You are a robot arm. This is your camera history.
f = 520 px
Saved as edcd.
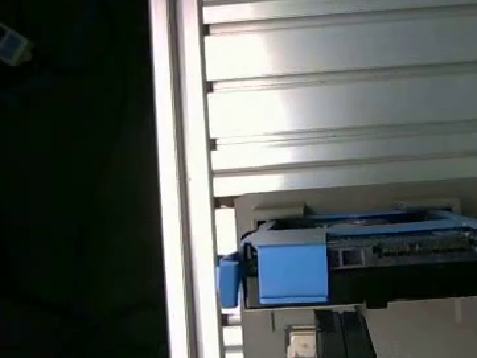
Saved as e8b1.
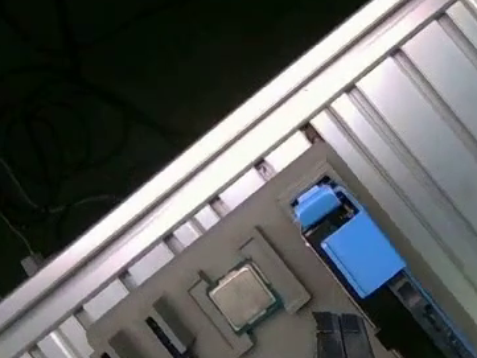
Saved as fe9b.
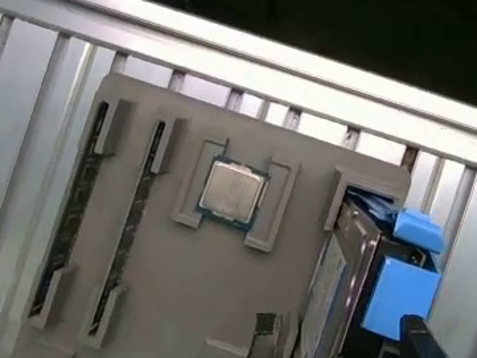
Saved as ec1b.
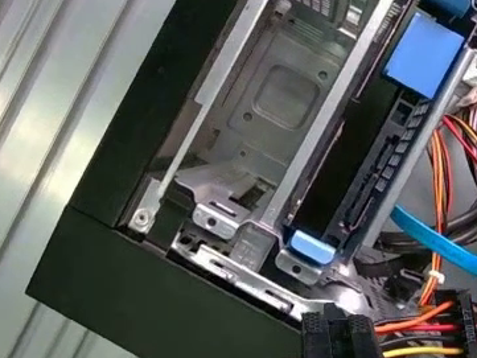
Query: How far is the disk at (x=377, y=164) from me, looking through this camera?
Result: 194 millimetres
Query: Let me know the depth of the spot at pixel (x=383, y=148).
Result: 193 millimetres
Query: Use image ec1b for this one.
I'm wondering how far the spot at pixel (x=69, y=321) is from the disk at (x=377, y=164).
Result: 274 millimetres
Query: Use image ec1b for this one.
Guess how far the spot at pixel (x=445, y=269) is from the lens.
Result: 340 millimetres
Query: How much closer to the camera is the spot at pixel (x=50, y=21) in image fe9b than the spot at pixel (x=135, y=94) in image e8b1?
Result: 874 millimetres
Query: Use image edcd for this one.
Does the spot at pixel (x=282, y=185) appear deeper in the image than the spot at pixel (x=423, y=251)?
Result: Yep
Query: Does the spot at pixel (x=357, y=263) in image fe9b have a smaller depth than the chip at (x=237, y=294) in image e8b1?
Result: Yep
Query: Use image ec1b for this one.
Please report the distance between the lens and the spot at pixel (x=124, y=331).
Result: 191 millimetres
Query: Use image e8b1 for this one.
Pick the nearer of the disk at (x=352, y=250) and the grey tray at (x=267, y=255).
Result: The disk
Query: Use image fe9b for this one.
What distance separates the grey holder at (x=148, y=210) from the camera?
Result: 345 millimetres
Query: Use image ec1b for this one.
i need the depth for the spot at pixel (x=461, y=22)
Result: 187 millimetres
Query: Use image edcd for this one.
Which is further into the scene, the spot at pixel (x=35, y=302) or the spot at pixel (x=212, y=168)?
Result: The spot at pixel (x=35, y=302)
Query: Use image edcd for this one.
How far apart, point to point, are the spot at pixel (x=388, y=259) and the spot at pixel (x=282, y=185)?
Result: 166 millimetres
